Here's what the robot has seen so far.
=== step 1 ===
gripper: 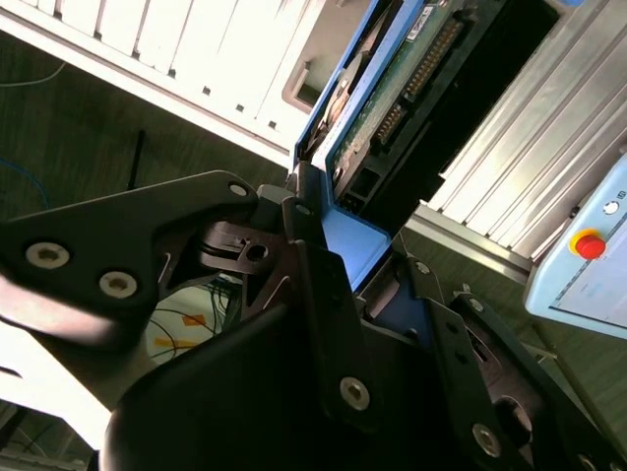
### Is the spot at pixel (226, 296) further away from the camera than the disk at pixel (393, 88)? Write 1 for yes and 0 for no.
1

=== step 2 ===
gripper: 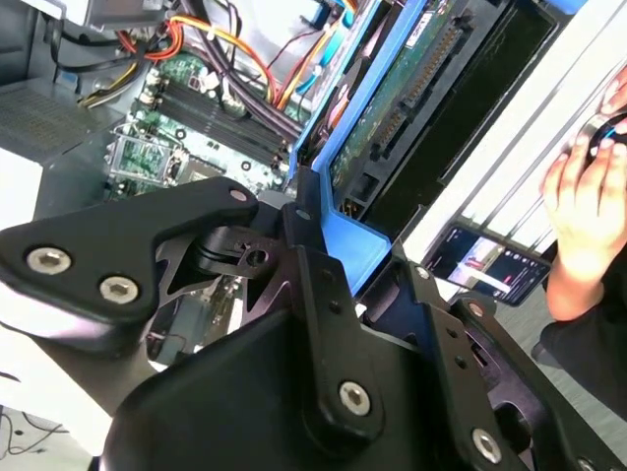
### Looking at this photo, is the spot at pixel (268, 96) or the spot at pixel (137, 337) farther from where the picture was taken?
The spot at pixel (268, 96)

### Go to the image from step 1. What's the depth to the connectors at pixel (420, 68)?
114 millimeters

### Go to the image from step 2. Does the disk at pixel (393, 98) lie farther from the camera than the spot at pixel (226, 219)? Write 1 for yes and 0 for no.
1

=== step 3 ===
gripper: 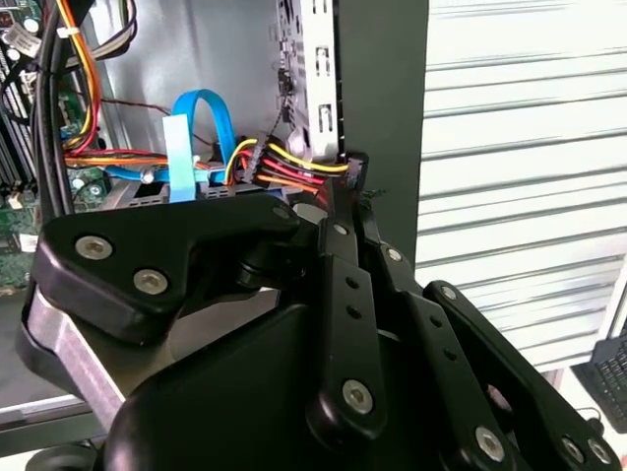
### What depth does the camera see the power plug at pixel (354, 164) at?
156 millimeters

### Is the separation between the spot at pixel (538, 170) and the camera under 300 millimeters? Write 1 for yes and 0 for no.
0

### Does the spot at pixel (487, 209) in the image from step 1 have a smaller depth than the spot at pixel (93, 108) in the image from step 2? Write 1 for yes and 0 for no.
0

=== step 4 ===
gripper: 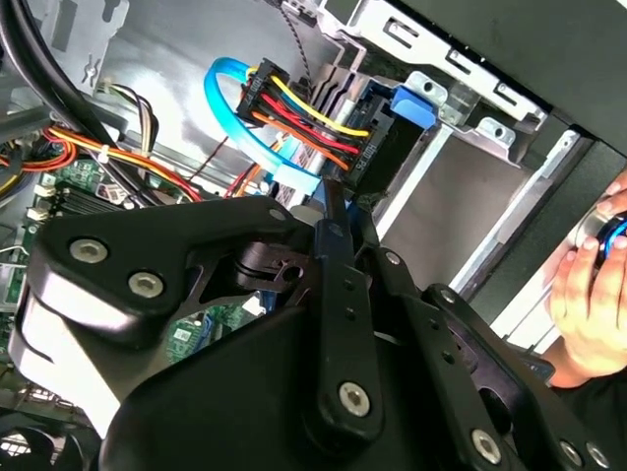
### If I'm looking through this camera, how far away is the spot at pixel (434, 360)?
80 millimeters

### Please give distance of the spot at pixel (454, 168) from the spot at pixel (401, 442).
214 millimeters

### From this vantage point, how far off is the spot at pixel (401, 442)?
68 millimeters

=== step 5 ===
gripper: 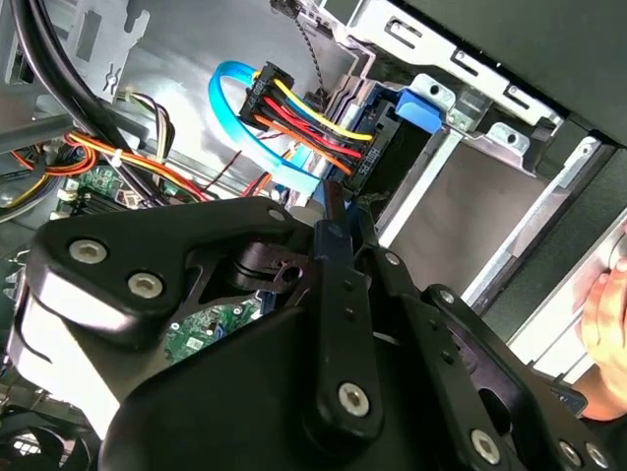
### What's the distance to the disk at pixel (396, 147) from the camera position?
153 millimeters

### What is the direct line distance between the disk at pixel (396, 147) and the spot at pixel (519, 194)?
75 millimeters

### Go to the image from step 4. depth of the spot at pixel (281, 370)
72 millimeters

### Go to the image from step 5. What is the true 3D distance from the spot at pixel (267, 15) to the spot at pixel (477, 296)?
232 millimeters

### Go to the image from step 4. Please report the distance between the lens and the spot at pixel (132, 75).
278 millimeters

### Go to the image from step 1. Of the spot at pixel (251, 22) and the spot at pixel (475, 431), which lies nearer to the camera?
The spot at pixel (475, 431)

